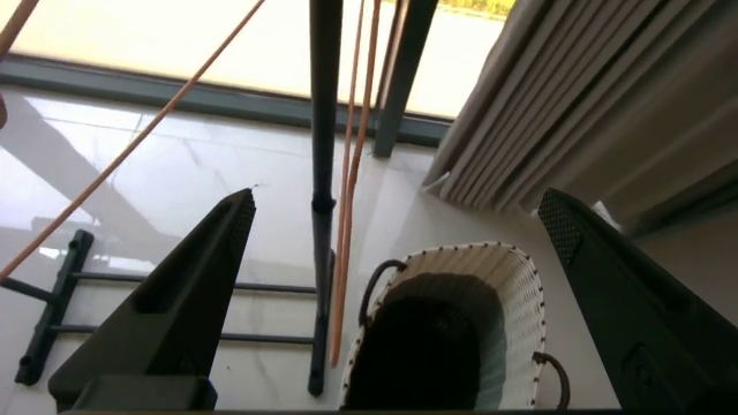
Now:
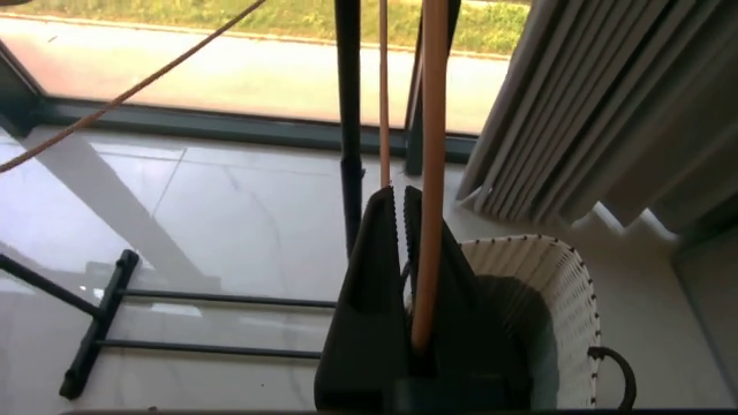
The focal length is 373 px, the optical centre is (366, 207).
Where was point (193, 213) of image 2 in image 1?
[151, 191]
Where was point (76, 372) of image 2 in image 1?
[32, 359]
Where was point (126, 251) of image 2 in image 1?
[79, 232]
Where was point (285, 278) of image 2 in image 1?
[250, 261]
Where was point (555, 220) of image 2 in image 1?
[515, 209]
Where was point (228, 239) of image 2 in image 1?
[191, 219]
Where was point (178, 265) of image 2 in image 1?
[137, 245]
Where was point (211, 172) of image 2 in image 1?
[171, 146]
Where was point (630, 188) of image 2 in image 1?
[589, 187]
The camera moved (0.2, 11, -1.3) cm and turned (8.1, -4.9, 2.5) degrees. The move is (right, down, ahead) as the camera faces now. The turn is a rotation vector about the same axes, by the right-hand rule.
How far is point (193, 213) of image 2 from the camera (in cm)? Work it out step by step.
Same point in image 1: (151, 191)
Lens distortion: small
Corrected for the turn = (151, 191) rotated by (-8.1, 4.9, -2.5) degrees = (191, 252)
Parallax in y = 252 − 213 = 39 px
Pixels from centre = 252 − 207 = 45 px
Depth = (focal length × move down − pixels from centre × move ahead) ÷ parallax = (373 × 11 − 45 × (-1.3)) ÷ 39 = (4103 − (-58.5)) ÷ 39 = 4161.5 ÷ 39 = 106.7 cm
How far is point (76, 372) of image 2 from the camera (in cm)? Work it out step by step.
Same point in image 1: (32, 359)
Lens distortion: too large to triangulate
Depth ≈ 91.7 cm
